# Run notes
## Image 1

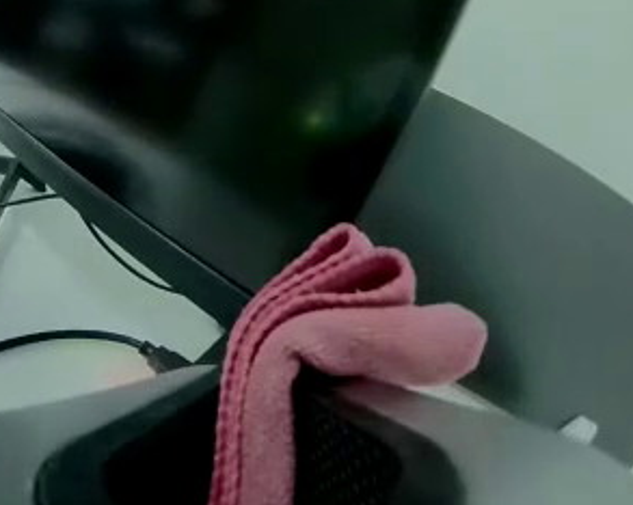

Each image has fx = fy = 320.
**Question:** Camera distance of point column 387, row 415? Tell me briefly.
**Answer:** Around 7.9cm.

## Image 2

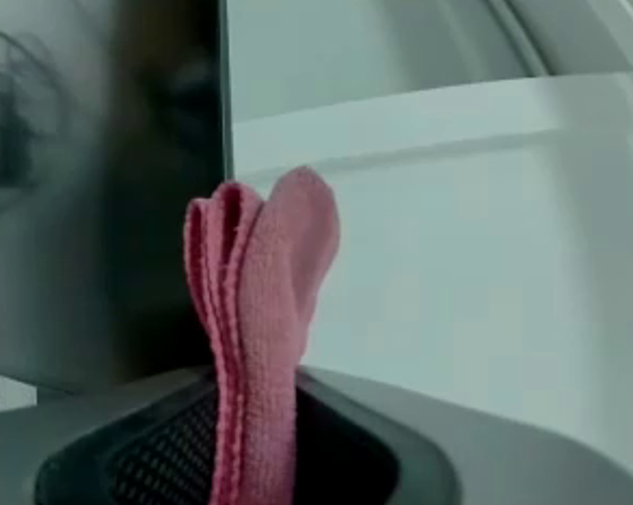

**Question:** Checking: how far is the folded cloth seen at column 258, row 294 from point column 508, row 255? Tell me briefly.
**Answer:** approx 40.7cm

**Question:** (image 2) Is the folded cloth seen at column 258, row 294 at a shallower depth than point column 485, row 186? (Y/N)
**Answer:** Y

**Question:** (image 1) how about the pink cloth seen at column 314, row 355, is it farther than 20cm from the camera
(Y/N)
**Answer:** N

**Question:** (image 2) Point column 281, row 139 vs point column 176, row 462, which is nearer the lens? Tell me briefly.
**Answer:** point column 176, row 462

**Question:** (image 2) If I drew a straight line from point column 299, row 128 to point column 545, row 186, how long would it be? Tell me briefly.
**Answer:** Best guess: 35.5cm.

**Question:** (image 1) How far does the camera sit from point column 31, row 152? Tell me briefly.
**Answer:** Depth: 13.0cm.

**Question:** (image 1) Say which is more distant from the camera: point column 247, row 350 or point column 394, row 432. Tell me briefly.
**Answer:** Point column 247, row 350.

